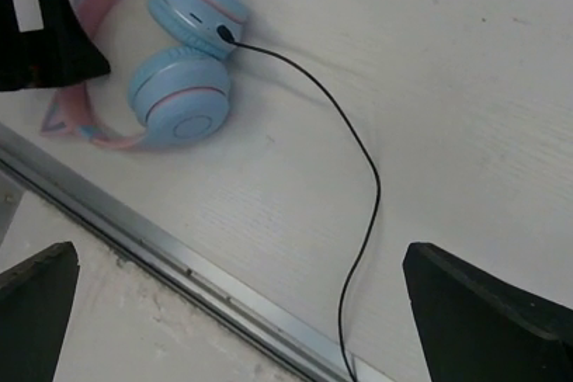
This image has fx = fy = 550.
Q: how far in front of the tool tip is the headphones at (177, 91), along the approach
A: About 9.5 inches along the axis.
Q: how far left or right do the fingers have to go to be in line with the headphones at (177, 91)
A: It comes to 1.9 inches to the left.
